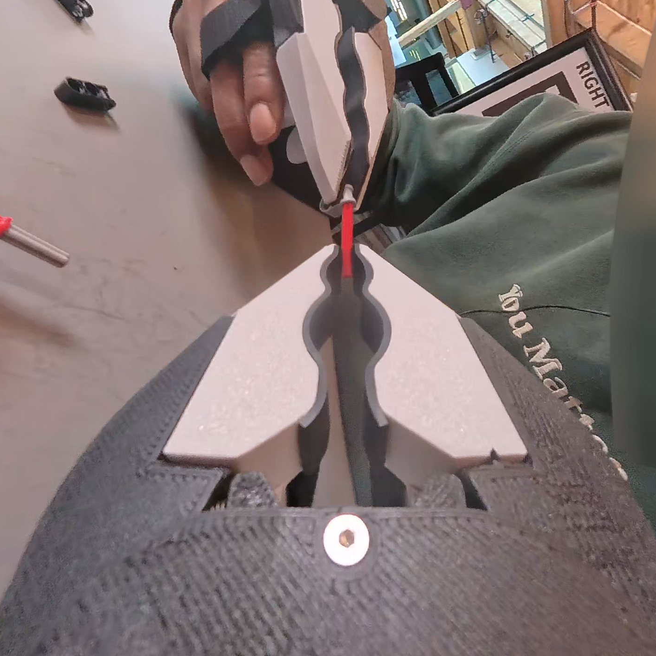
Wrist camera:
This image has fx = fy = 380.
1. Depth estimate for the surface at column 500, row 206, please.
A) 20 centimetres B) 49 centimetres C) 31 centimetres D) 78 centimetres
C) 31 centimetres
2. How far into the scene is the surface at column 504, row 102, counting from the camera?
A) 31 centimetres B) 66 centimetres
B) 66 centimetres
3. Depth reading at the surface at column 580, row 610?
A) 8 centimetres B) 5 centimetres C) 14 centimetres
B) 5 centimetres
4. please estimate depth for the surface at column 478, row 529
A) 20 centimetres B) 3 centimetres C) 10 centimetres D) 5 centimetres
D) 5 centimetres
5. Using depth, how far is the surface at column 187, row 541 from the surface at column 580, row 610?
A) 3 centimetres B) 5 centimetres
B) 5 centimetres
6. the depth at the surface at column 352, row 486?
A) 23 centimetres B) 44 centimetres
A) 23 centimetres
